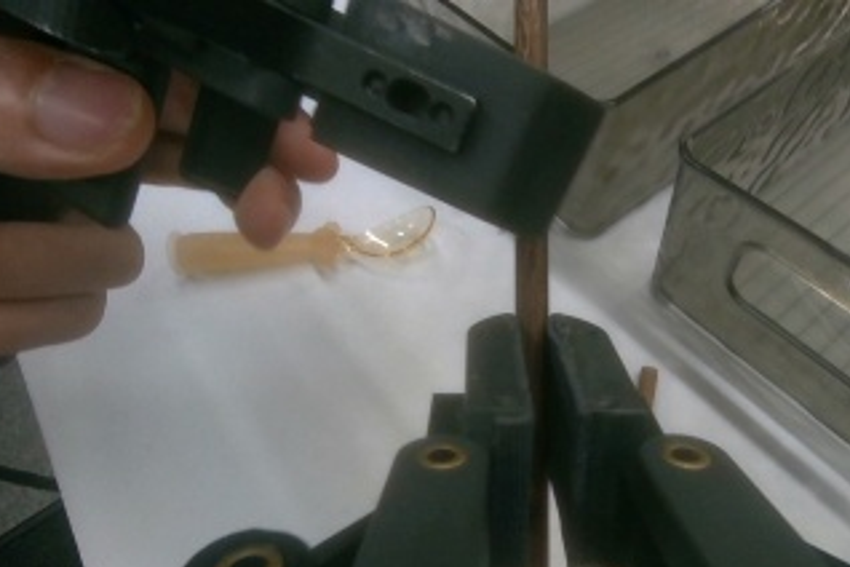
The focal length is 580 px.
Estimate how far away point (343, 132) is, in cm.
8.9
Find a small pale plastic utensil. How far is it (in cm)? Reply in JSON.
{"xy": [212, 252], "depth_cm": 27.4}
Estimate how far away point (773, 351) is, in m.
0.21
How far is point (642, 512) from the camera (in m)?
0.06
